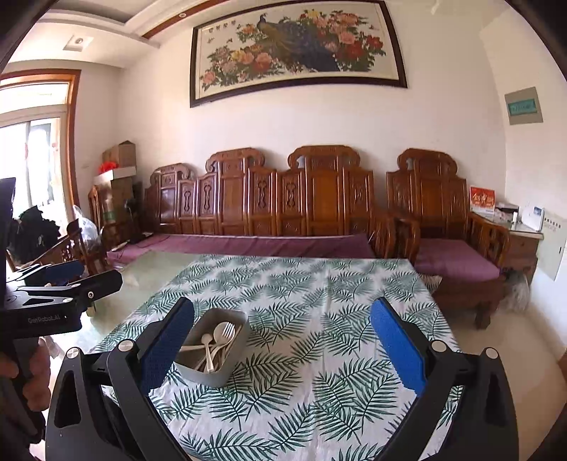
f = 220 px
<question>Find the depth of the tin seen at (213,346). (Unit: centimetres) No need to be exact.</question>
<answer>45 centimetres</answer>
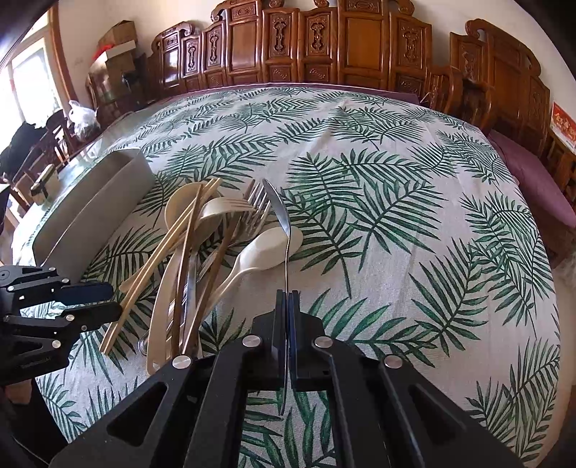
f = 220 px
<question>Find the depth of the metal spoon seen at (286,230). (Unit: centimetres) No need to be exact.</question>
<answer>17 centimetres</answer>
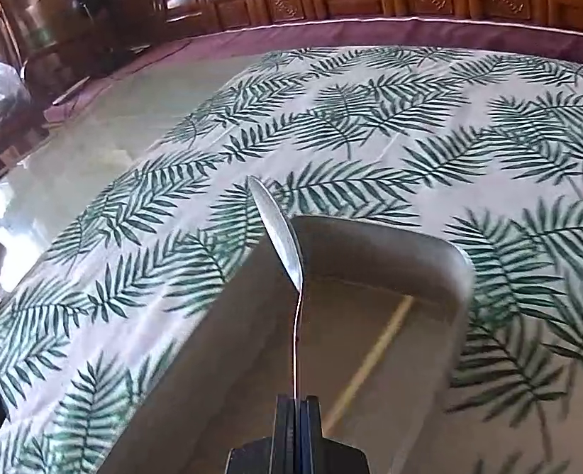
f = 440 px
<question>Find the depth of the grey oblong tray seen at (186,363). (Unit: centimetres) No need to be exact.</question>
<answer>21 centimetres</answer>
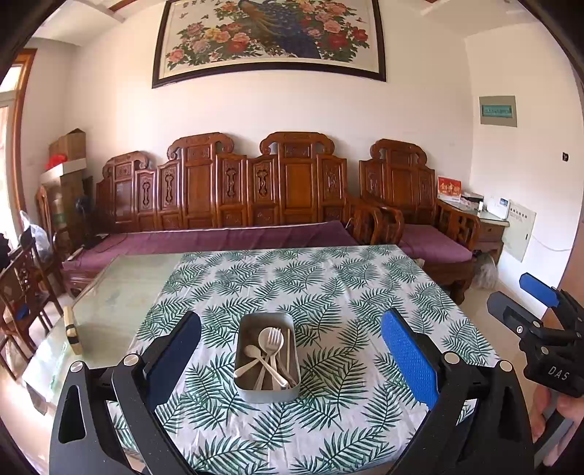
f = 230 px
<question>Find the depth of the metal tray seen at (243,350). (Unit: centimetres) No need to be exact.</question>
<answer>45 centimetres</answer>
